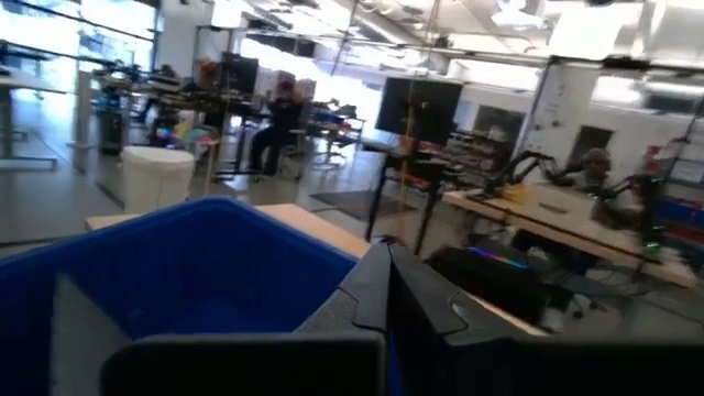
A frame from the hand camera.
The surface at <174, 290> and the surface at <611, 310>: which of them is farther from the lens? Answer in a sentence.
Of the surface at <174, 290> and the surface at <611, 310>, the camera is farther from the surface at <611, 310>.
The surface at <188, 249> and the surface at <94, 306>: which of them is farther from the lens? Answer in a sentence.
Of the surface at <188, 249> and the surface at <94, 306>, the camera is farther from the surface at <188, 249>.
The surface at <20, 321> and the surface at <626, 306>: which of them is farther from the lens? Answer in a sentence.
Of the surface at <20, 321> and the surface at <626, 306>, the camera is farther from the surface at <626, 306>.
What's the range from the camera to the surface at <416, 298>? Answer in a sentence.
The distance between the lens and the surface at <416, 298> is 7.3 cm.
